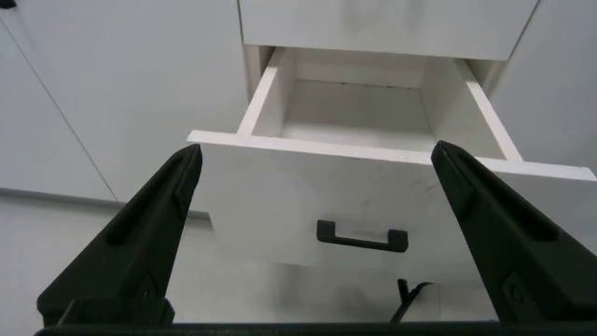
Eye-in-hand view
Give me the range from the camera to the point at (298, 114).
61.2 centimetres
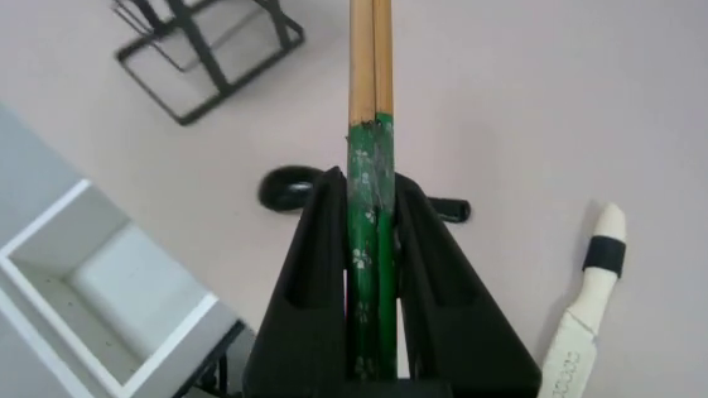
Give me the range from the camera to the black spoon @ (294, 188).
31.5 centimetres
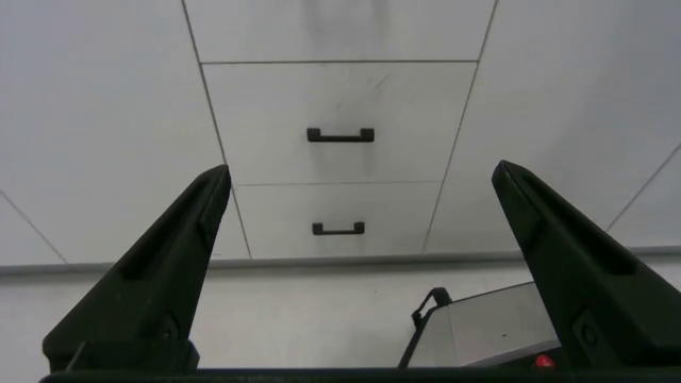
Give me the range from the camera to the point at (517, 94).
50.6 centimetres
